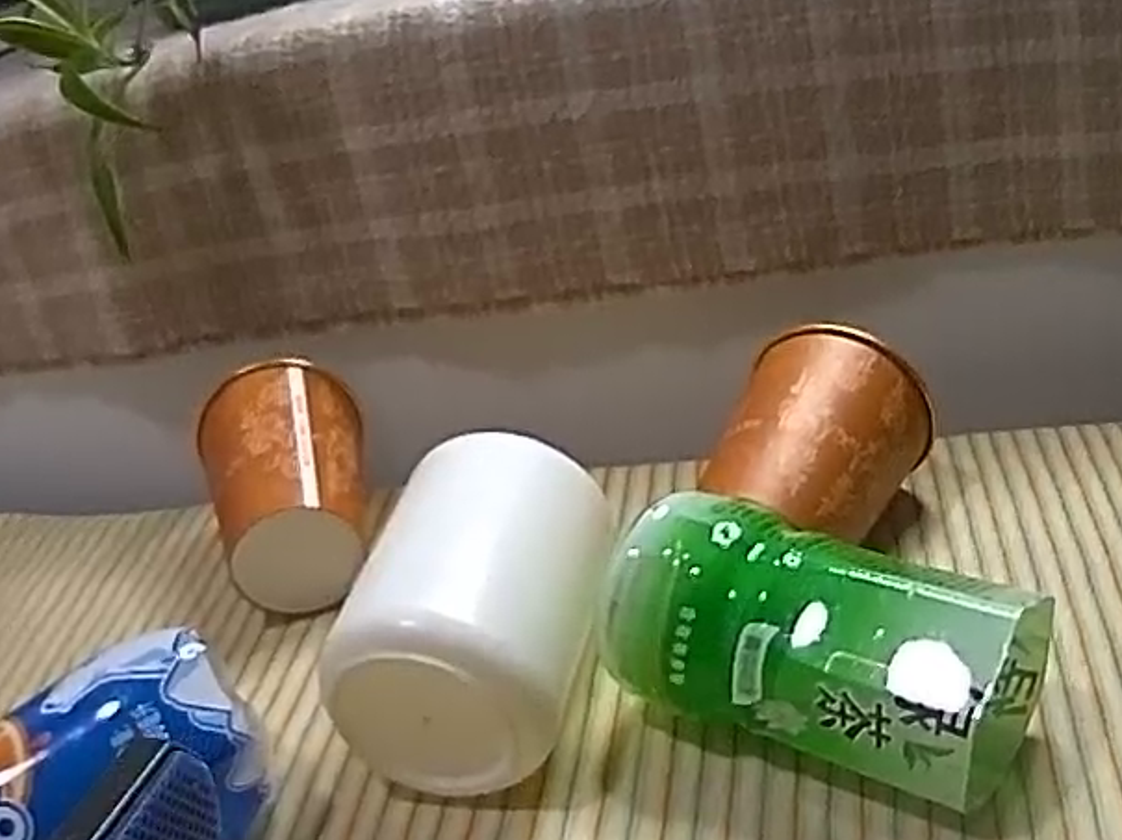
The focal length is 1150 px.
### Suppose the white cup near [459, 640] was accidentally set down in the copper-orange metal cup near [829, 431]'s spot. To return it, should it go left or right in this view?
left

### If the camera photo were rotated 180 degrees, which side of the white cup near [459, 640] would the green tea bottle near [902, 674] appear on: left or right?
left

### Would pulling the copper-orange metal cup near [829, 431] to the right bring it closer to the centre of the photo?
no

